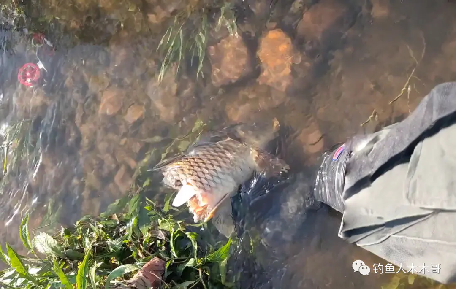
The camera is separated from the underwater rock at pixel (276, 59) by 116.1 cm.
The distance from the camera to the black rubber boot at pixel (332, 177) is 98.0 cm.
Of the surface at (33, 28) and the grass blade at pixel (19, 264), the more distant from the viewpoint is the surface at (33, 28).
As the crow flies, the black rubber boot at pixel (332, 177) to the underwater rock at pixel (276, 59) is 33.9 cm.
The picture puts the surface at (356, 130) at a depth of 110.0 cm.
